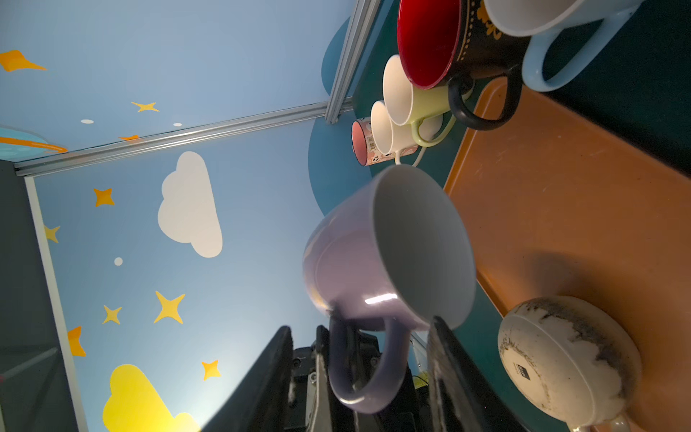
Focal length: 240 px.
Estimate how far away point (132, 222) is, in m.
0.702
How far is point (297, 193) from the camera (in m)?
0.806
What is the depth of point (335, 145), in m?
0.844
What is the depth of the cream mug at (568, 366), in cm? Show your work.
Actual size ≈ 10.6 cm
Edges: (539, 409), (605, 313)
Size in the image = √((605 - 539)² + (409 - 313)²) = 116 px
Distance = focal length × actual size / size in the image = 240 × 10.6 / 116 = 21.9 cm
